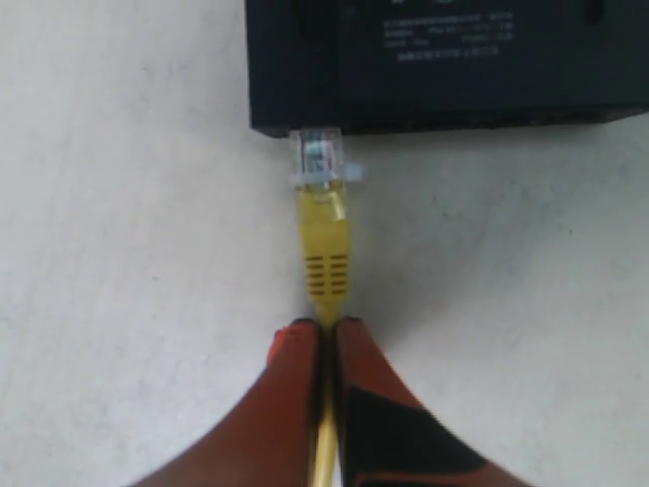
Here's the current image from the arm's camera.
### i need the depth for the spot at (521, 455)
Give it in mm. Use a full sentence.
Seen from the camera, the spot at (521, 455) lies at a depth of 125 millimeters.

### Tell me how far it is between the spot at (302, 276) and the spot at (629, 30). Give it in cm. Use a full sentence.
The segment joining the spot at (302, 276) and the spot at (629, 30) has a length of 8.7 centimeters.

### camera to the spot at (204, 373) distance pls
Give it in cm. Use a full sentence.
The spot at (204, 373) has a depth from the camera of 13.1 centimeters.

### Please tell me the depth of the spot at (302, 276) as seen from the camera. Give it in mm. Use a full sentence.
Measured from the camera, the spot at (302, 276) is 127 millimeters away.

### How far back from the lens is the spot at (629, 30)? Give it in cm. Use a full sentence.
The depth of the spot at (629, 30) is 9.5 centimeters.

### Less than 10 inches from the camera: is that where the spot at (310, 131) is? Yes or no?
yes

